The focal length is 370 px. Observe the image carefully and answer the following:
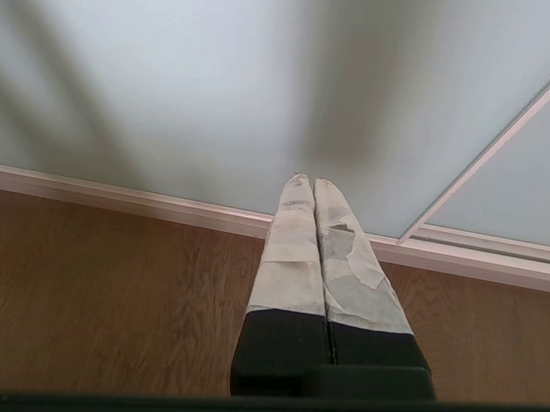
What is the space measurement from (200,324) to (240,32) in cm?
51.8

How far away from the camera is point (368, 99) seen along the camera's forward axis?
41.8cm

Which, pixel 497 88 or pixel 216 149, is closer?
pixel 497 88

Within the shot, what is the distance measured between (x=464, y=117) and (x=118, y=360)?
655mm

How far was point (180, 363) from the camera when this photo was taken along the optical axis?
2.095 ft

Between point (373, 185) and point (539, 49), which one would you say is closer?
point (539, 49)

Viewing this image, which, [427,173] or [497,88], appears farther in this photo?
[427,173]

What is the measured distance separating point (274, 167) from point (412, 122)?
22.6cm

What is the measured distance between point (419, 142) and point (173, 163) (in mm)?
393

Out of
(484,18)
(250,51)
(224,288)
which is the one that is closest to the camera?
(484,18)

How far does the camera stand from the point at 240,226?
0.809 m

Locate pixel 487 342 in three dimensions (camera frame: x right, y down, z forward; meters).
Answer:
(0.445, 0.287, 0.757)

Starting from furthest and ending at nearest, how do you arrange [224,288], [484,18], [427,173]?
[224,288], [427,173], [484,18]

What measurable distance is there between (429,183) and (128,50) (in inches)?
17.58

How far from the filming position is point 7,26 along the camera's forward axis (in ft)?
1.351

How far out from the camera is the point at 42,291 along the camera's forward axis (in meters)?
0.712

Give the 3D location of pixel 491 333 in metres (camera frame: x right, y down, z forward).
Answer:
(0.461, 0.272, 0.769)

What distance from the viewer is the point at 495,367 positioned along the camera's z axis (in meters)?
0.728

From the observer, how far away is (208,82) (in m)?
0.439

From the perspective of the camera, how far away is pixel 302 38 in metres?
0.361

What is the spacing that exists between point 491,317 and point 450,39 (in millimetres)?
680

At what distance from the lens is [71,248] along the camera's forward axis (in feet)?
2.592

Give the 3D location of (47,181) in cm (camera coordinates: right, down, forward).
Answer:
(-48.7, -5.2, 77.6)
